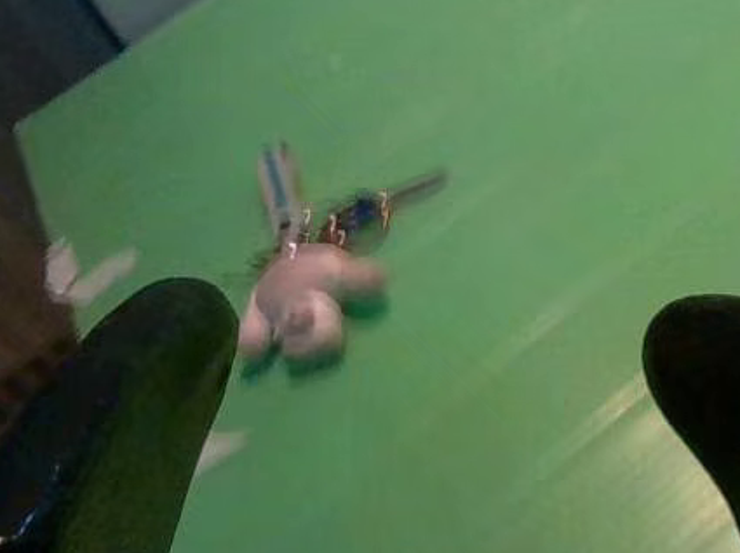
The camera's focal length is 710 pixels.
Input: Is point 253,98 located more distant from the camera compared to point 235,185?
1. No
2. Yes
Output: 2
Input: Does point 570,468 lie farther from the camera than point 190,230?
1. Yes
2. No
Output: 2
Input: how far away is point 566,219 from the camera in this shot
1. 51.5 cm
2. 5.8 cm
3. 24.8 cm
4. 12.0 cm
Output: 3
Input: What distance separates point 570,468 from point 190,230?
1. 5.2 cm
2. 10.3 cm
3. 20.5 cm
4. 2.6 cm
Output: 3
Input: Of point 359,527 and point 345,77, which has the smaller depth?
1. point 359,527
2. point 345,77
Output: 1
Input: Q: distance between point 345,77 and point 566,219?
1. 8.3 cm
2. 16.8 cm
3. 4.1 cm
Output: 2
